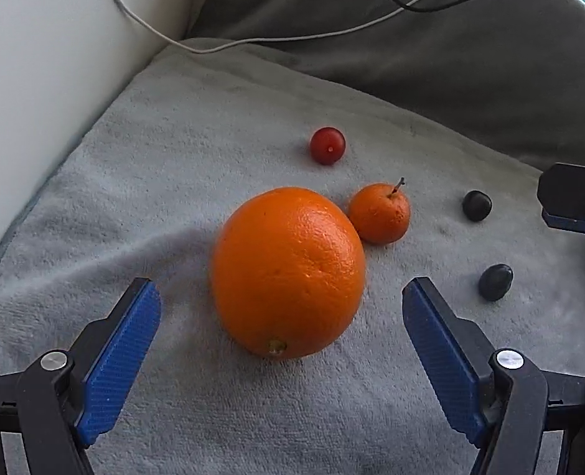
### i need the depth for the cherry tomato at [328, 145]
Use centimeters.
approximately 24.8 cm

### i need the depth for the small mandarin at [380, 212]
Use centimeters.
approximately 21.2 cm

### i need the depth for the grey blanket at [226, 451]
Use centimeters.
approximately 13.2 cm

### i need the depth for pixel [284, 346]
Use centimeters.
approximately 14.0 cm

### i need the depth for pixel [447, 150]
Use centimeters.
approximately 32.4 cm

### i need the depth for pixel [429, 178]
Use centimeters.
approximately 28.7 cm

